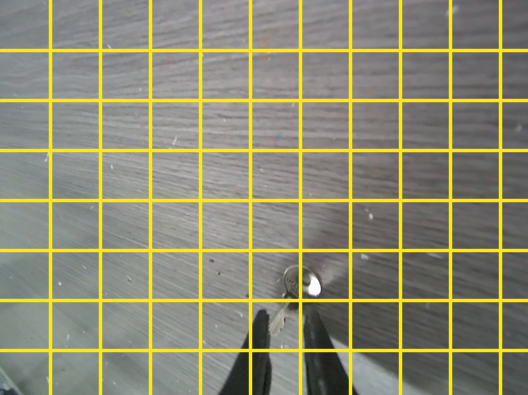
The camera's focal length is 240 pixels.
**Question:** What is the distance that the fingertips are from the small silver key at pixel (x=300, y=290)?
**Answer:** 0.5 inches

